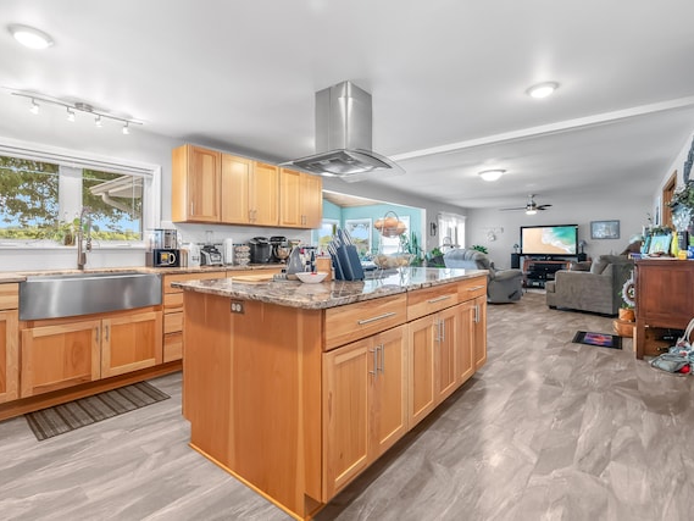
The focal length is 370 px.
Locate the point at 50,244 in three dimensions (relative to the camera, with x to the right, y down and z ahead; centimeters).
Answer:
(-259, -14, 321)

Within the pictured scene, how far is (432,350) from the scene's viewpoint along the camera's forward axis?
2.22m

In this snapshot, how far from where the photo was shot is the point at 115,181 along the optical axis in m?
3.65

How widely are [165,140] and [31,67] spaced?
144 cm

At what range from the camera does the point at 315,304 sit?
4.48 feet

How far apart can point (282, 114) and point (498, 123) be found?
7.01 ft

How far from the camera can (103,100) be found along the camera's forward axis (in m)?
2.97

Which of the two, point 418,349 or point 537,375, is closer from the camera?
point 418,349

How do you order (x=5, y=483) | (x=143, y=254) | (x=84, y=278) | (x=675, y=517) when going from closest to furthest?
1. (x=675, y=517)
2. (x=5, y=483)
3. (x=84, y=278)
4. (x=143, y=254)

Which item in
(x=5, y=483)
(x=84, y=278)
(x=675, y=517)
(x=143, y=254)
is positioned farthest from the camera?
(x=143, y=254)

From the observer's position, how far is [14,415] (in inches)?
98.7

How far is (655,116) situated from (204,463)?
4.60m

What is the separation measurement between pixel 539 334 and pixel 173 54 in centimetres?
471

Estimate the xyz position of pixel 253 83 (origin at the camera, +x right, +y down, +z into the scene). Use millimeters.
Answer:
(-704, -1326, 2751)

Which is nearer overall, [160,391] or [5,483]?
[5,483]

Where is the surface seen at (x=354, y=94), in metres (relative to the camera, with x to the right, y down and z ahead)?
(0.06, -1.25, 2.76)

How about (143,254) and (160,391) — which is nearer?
(160,391)

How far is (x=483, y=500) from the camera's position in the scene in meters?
1.61

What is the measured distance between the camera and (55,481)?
1774 mm

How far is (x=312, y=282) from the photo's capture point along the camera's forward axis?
6.71 ft

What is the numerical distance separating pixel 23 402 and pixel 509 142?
4.93m

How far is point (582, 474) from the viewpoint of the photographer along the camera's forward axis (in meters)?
1.79

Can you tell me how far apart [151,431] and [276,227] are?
289cm
